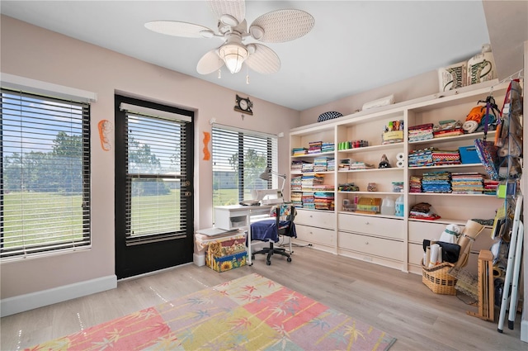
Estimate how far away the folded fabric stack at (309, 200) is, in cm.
425.4
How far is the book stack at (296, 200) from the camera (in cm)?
448.2
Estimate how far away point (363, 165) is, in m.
3.695
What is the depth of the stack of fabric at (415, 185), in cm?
306.5
